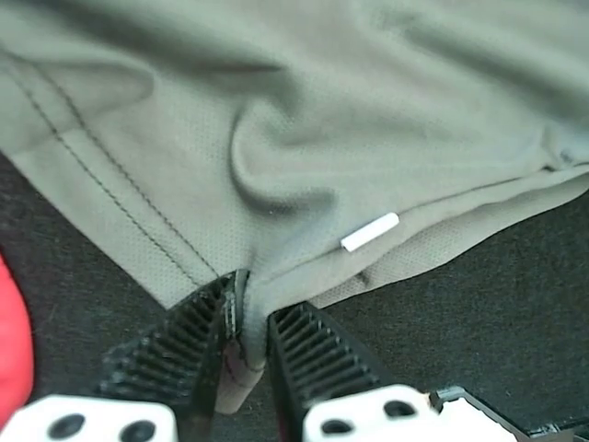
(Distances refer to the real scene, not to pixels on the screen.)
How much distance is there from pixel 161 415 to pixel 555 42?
6.47 inches

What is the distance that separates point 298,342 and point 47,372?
0.154 m

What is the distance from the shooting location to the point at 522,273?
0.527 feet

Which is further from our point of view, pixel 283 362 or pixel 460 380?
pixel 460 380

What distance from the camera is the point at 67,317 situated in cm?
18.6

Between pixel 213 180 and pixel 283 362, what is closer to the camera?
pixel 283 362

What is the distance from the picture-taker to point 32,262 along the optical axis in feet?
0.588

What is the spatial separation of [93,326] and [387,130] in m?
0.152

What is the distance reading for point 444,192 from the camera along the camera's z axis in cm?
14.4

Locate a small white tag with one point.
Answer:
[370, 231]

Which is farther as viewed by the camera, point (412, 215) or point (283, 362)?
point (412, 215)

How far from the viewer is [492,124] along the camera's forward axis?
149 mm

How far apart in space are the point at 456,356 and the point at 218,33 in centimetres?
15.5

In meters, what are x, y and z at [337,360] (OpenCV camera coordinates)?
(0.010, 0.034, 0.099)

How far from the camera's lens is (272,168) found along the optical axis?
0.149 meters

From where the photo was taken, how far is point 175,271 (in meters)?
0.153

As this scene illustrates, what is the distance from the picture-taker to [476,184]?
14.5cm

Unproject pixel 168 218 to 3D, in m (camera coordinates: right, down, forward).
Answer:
(-0.047, 0.001, 0.155)
